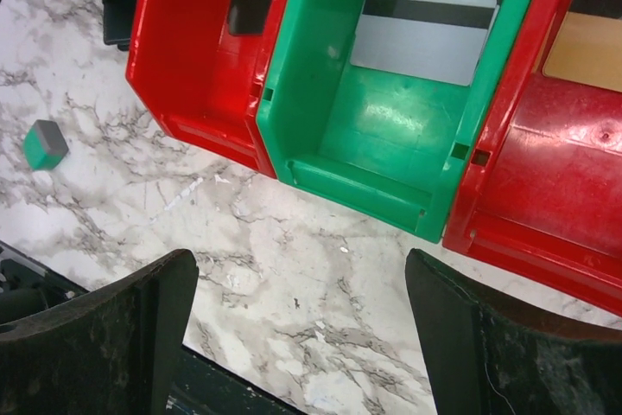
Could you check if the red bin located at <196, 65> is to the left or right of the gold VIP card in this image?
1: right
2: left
2
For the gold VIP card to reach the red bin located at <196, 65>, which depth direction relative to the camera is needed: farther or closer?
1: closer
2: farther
2
